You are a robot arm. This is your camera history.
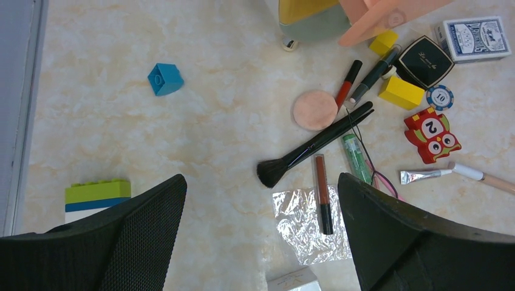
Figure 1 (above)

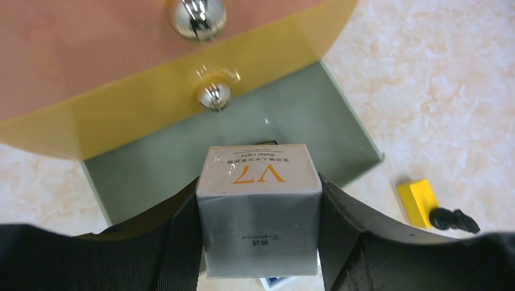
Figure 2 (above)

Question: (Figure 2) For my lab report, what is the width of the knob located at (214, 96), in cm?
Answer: 1.7 cm

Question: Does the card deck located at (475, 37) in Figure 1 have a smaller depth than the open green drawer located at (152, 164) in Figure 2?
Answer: No

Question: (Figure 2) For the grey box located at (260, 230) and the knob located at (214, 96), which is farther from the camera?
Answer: The knob

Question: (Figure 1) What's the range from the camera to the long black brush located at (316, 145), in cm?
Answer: 35.2 cm

